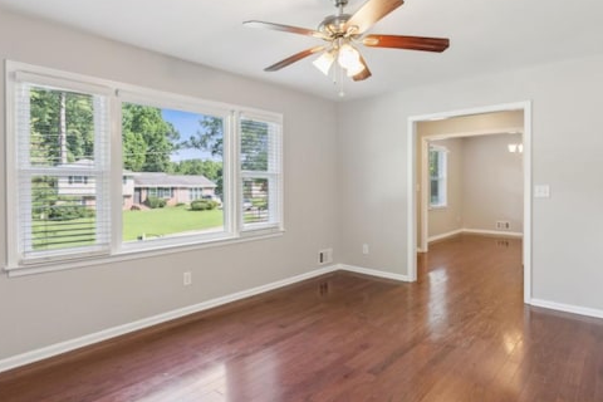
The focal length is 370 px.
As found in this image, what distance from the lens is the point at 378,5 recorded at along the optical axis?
6.17 feet

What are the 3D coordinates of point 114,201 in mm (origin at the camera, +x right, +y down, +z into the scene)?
(-1567, 1, 3156)

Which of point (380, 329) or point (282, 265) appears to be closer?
point (380, 329)

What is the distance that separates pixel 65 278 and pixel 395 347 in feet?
8.53

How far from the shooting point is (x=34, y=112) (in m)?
2.73

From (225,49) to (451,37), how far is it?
6.27ft

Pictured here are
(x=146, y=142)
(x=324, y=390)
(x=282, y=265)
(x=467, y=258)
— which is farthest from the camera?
(x=467, y=258)

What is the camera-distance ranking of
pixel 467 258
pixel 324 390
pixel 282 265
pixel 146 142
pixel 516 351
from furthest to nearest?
1. pixel 467 258
2. pixel 282 265
3. pixel 146 142
4. pixel 516 351
5. pixel 324 390

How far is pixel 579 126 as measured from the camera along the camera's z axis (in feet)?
11.7

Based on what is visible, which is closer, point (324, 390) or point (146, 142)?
point (324, 390)

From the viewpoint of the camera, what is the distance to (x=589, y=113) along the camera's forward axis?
11.6 ft

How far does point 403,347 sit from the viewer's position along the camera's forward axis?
9.77 feet

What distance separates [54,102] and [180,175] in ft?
3.94

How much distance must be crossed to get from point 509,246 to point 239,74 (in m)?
6.05

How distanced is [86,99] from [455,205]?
806 cm

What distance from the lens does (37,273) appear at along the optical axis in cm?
274

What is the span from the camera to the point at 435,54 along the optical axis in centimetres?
338

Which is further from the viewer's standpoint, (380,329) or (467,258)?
(467,258)

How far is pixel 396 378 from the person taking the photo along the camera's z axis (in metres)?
2.51

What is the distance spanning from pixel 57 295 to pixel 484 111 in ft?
14.5

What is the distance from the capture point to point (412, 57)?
3448 millimetres

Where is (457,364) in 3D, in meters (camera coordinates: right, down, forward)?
(1.11, 1.16, 2.69)

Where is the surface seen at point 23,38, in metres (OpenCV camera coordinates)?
(-1.98, -1.16, 2.63)
